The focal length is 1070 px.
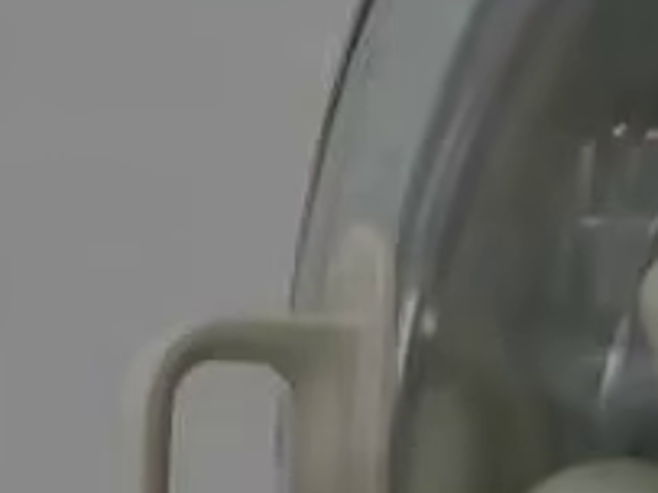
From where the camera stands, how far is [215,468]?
1.720 feet

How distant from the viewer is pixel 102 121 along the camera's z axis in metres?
0.487

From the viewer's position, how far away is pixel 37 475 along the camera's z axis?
1.595 ft

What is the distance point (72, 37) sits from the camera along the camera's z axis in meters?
0.483

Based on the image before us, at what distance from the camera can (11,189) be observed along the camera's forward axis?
1.569 feet

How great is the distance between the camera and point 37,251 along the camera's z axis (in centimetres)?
48.3

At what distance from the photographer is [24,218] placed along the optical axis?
18.92 inches

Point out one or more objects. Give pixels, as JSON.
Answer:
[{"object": "cover", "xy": [575, 53]}]

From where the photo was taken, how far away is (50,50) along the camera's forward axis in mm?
480

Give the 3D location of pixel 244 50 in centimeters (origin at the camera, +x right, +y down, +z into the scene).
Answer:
(-4.1, -9.0, 50.5)

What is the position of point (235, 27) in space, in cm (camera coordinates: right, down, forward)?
(-4.6, -10.1, 50.4)
